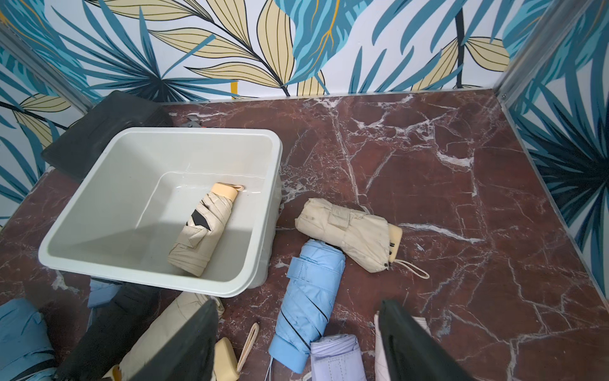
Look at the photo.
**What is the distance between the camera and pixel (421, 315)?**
313mm

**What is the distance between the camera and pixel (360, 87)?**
568mm

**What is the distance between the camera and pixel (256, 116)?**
558mm

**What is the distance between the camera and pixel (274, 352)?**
294mm

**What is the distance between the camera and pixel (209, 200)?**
408mm

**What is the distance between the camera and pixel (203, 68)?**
563mm

